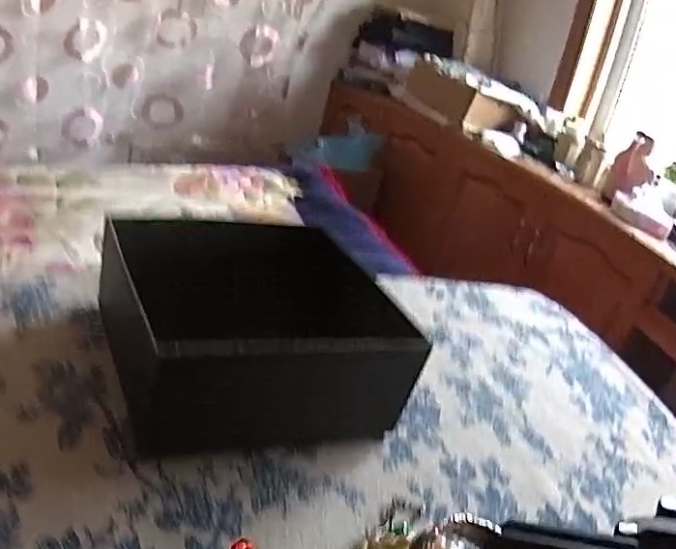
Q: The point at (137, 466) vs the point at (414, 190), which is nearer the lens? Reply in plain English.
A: Looking at the point at (137, 466) and the point at (414, 190), what sits nearer the lens is the point at (137, 466).
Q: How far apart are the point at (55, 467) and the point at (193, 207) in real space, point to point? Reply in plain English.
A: Measured point to point, the point at (55, 467) and the point at (193, 207) are 111 cm apart.
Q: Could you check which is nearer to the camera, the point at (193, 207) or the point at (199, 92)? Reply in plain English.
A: The point at (193, 207) and the point at (199, 92) differ in depth, and the closer of them is the point at (193, 207).
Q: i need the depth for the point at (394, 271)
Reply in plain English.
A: In camera coordinates, the point at (394, 271) has a depth of 126 cm.
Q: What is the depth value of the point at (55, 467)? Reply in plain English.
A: The point at (55, 467) has a depth from the camera of 21 cm.
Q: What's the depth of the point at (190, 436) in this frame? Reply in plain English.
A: Looking through the camera, the point at (190, 436) is about 23 cm away.
